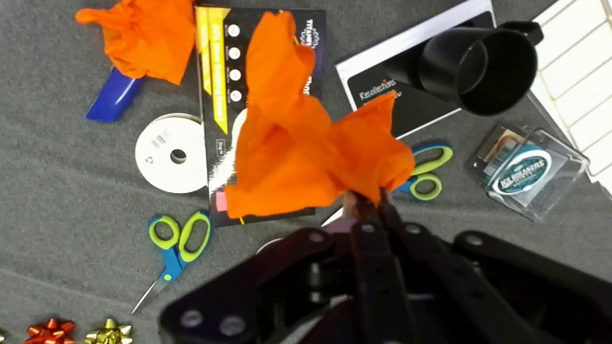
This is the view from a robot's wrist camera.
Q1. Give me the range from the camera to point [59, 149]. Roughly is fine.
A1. 46 centimetres

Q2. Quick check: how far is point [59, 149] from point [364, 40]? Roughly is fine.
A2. 40 centimetres

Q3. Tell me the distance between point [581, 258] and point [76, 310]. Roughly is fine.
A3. 82 centimetres

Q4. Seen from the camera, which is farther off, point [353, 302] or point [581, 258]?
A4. point [581, 258]

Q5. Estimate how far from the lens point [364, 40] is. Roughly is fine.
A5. 45 centimetres

